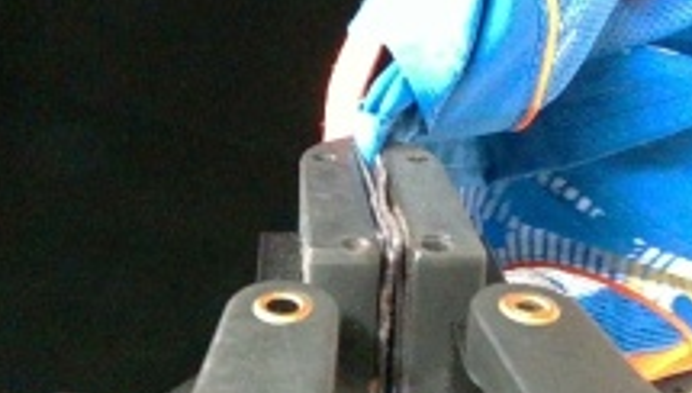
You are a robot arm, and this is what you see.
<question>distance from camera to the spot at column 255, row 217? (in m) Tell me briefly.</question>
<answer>The spot at column 255, row 217 sits about 1.3 m away.</answer>
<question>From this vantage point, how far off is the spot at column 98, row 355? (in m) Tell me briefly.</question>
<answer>Approximately 1.3 m.</answer>
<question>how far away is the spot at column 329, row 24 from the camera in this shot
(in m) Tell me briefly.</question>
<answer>I'd say 1.2 m.</answer>
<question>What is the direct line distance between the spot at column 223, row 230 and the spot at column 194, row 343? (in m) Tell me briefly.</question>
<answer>Close to 0.2 m.</answer>
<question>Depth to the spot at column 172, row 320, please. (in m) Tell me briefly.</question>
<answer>Depth: 1.3 m.</answer>
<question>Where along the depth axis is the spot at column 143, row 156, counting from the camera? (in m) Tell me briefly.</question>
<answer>Depth: 1.2 m.</answer>
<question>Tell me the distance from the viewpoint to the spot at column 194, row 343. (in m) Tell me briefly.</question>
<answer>About 1.3 m.</answer>
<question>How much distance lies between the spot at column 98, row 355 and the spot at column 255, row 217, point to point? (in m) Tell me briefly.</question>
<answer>Looks like 0.4 m.</answer>
